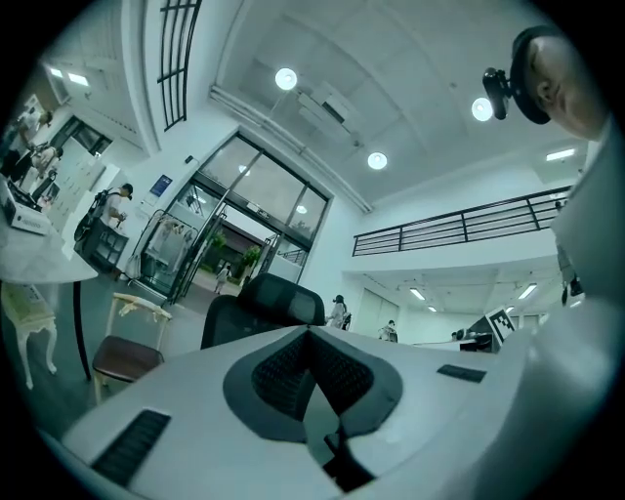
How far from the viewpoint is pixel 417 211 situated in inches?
132.89

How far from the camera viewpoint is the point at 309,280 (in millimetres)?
3672

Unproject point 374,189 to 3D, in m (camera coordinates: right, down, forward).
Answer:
(2.263, -2.178, 4.946)

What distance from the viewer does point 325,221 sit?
421.6cm

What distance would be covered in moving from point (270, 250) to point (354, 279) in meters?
2.758

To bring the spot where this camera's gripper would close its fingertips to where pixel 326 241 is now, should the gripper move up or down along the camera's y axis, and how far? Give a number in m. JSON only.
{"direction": "up", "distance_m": 0.268}

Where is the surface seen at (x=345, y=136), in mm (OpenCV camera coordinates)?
(862, -3003, 3294)

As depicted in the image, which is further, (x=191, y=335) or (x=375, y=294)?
(x=375, y=294)

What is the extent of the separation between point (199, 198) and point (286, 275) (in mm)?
2789

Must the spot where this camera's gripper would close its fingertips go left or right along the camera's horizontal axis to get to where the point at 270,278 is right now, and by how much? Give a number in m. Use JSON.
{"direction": "left", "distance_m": 0.177}

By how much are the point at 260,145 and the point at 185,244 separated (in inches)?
131.58

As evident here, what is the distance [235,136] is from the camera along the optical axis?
3327mm

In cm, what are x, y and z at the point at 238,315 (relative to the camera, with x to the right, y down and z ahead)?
(-27.8, 25.1, 49.3)

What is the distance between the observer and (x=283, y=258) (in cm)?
371.2

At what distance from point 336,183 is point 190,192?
4012mm

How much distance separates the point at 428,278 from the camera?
3.174m

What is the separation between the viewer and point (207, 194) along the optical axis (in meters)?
2.862

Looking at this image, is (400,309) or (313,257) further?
(400,309)

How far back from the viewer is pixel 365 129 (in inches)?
137.02

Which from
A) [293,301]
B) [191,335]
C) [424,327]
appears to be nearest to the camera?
[293,301]

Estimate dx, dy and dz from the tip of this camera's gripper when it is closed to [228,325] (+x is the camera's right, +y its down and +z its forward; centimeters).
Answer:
(-31.5, 22.5, 34.7)

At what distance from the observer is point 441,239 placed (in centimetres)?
258.0

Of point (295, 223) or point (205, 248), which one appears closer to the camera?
point (205, 248)

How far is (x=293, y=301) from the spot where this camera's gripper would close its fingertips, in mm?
502

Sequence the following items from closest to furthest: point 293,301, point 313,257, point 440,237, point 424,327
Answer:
point 293,301
point 440,237
point 313,257
point 424,327

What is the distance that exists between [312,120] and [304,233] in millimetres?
3125

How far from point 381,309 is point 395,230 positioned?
357.1 cm
